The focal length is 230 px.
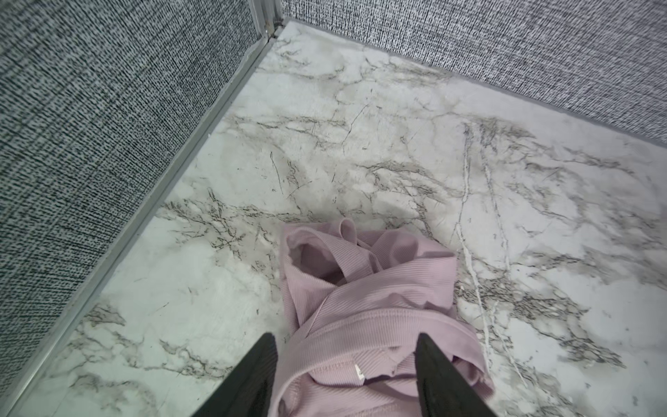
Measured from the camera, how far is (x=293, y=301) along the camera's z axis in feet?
0.749

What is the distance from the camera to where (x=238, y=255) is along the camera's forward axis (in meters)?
0.265

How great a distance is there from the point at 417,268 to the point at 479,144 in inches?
9.34

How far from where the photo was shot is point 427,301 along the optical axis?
0.191 metres

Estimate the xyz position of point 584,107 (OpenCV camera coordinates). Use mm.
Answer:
(398, -165, 385)

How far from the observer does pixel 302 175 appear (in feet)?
0.997

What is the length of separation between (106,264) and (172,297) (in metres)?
0.094

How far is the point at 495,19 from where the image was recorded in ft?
1.112

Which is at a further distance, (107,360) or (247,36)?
(247,36)

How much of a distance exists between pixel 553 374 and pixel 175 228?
1.446 ft

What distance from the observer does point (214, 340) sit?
0.236 metres

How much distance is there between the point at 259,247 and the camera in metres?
0.270

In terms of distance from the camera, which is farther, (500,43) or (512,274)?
(500,43)

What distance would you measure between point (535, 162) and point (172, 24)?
0.514m

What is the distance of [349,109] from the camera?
0.344 meters

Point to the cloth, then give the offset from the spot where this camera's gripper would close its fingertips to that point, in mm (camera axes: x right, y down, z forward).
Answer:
(364,300), offset (18, 13, 90)

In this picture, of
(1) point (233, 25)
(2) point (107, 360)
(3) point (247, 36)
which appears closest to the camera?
(2) point (107, 360)

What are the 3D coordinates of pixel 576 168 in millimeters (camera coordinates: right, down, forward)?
(333, -62, 332)
